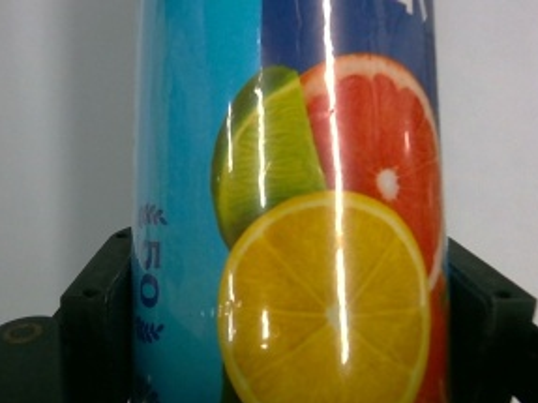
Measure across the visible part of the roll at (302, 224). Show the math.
Physical span: about 5.7 cm
Edge pixels: (134, 224), (443, 224)
Span in the image = 443 - 134 = 309 px
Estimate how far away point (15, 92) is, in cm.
19.1
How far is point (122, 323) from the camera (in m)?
0.077
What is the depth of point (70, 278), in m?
0.198
